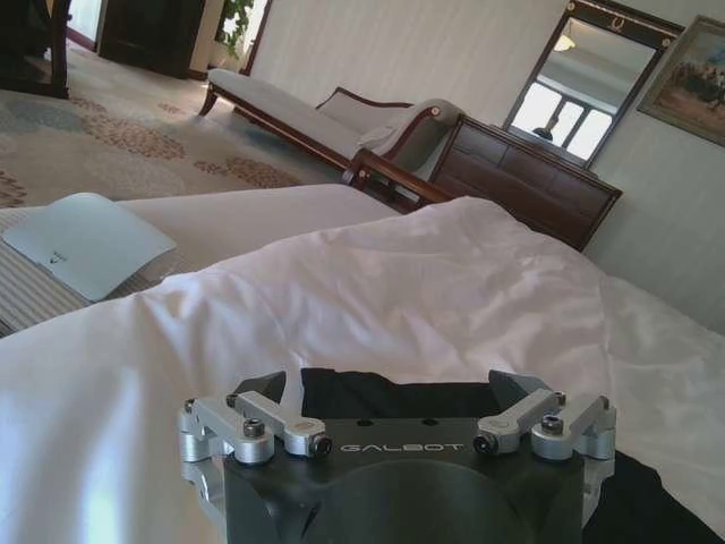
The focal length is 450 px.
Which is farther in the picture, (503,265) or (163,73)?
(163,73)

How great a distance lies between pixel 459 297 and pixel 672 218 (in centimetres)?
297.7

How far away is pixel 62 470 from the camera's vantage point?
0.213m

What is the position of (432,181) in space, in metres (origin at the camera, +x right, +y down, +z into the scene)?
(0.472, -0.660, 3.103)

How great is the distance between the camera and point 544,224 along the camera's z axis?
2863mm

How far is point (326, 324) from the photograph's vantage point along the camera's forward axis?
0.445 meters

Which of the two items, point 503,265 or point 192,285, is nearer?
point 192,285

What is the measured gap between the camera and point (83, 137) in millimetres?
2118

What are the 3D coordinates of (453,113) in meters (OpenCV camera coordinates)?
(0.578, -1.053, 2.879)

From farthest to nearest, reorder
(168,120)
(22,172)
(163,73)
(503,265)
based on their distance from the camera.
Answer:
(163,73)
(168,120)
(22,172)
(503,265)

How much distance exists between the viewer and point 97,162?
6.465 ft

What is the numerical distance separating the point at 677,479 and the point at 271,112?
3.144 m

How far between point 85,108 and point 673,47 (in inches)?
137.93

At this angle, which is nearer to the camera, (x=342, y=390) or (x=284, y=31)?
(x=342, y=390)

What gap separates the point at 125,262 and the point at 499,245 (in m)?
0.886

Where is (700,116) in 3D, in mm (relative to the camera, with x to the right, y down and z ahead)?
(2100, -1004, 2766)

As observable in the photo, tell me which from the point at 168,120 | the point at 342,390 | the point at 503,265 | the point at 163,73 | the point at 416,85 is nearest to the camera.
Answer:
the point at 342,390

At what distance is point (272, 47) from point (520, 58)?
203.9 centimetres

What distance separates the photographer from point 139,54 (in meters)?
3.762

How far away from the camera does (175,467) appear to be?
242 mm

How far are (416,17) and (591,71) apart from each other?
51.50 inches

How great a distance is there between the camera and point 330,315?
0.455 m

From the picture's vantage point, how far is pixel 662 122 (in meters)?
2.856
